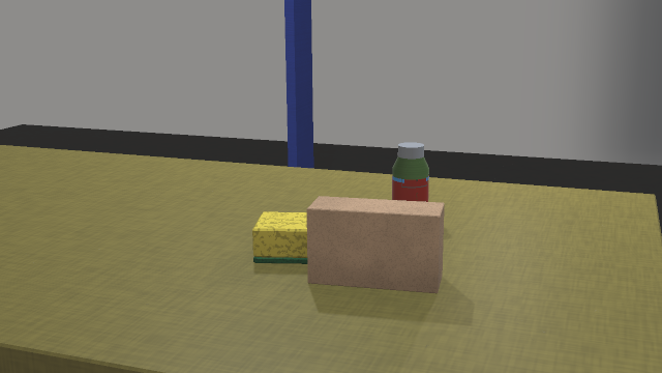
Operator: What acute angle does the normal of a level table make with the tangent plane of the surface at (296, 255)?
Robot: about 2°
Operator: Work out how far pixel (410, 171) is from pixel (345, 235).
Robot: about 8.1 in
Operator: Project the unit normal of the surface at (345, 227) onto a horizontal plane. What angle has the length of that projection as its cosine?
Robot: about 0°
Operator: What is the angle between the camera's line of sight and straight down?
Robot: about 75°
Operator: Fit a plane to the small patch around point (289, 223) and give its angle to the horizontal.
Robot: about 0°
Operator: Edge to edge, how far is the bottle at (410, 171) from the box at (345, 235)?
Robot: about 6.2 in
